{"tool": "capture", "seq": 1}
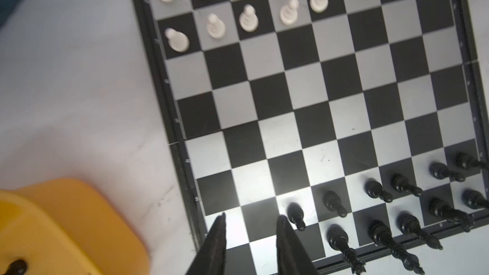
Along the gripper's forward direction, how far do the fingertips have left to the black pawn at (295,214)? 64 mm
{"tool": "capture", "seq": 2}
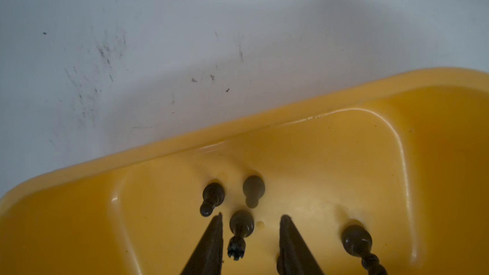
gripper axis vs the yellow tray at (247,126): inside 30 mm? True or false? False
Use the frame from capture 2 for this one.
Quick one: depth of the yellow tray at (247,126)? 70 mm
